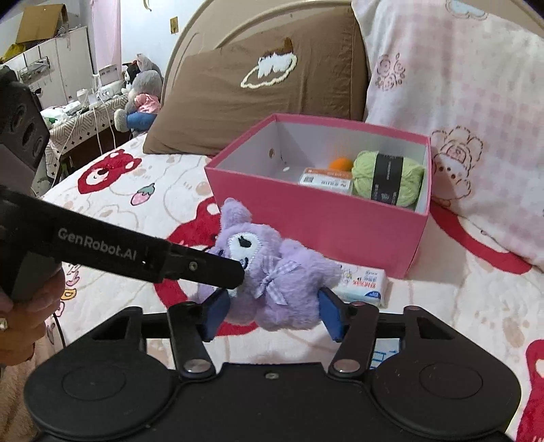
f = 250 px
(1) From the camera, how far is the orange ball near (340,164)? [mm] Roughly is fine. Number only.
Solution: 410
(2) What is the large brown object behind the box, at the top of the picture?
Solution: It is a big brown cushion with a cartoon face on it.
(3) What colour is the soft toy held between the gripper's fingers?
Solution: It is light purple.
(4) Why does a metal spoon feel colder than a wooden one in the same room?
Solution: Metal conducts heat away from your hand faster than wood does.
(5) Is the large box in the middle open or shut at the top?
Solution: It is open at the top.
